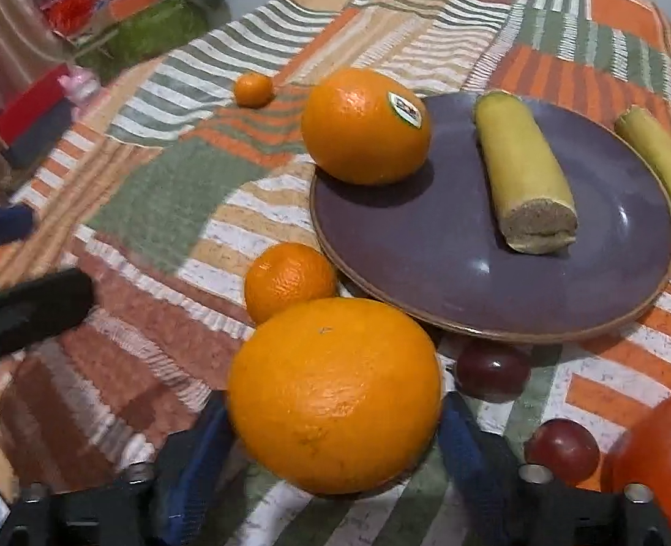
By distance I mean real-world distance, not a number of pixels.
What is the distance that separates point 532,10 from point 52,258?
581 millimetres

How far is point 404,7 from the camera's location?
0.383m

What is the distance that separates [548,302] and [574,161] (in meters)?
0.111

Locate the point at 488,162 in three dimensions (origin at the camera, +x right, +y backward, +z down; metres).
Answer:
(0.077, -0.174, -0.057)

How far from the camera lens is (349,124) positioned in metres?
0.163

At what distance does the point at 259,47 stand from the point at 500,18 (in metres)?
0.294

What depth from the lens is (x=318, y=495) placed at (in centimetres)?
9.8

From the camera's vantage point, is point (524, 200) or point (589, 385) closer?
point (589, 385)

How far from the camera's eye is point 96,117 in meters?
0.322

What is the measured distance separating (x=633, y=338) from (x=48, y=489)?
20.4cm

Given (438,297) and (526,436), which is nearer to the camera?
(526,436)

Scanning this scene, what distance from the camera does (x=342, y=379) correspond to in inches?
3.43

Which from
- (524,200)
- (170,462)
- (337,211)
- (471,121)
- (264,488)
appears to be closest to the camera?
(170,462)

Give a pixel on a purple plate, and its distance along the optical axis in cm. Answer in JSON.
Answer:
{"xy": [578, 280], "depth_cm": 13.8}

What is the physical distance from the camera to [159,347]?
152 millimetres

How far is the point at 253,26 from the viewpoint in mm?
373

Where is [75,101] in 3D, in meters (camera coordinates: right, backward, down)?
(-0.656, -0.726, -0.456)

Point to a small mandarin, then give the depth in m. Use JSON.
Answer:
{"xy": [289, 280], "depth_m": 0.136}

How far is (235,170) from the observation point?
9.25 inches
